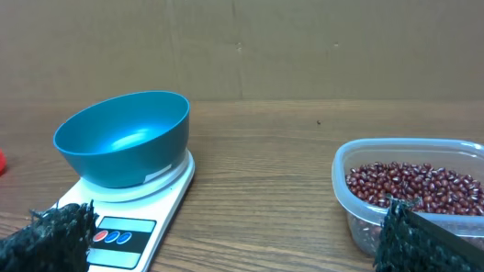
Operator: How much does the wrist need to advance for the fingertips to be even with the blue bowl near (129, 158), in mm? Roughly is fine.
Robot: 193 mm ahead.
Operator: How far is the white scale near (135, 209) from my fingertips, in mm? Roughly is fine.
Robot: Around 285 mm, I'd say.
Operator: lateral delta fingertips to the blue bowl
I need it in mm. Roughly is fine.
Robot: 119 mm to the left, approximately.
